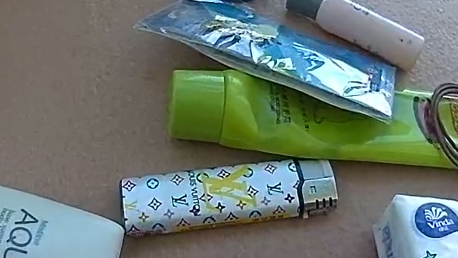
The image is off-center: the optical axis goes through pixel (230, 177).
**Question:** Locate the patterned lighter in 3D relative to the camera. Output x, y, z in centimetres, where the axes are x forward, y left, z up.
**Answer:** (16.0, -1.4, -0.1)

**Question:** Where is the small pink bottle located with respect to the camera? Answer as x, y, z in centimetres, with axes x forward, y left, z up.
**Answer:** (19.6, -5.5, 8.3)

